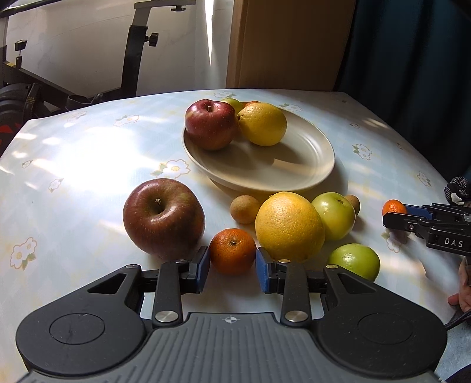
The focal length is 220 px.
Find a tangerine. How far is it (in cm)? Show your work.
Pixel: (232, 251)
Edge pixels: (232, 228), (232, 275)
Apparent span = 275 - 228 = 47 px
Physical span ≈ 3.4 cm
Depth = focal length * physical span / apparent span = 220 * 3.4 / 47 = 15.9 cm
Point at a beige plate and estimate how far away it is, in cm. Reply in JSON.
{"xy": [294, 174], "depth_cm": 26.5}
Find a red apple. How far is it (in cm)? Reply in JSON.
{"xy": [210, 124], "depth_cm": 23.5}
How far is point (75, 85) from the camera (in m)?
0.761
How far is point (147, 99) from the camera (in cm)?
39.2
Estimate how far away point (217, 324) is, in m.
0.058
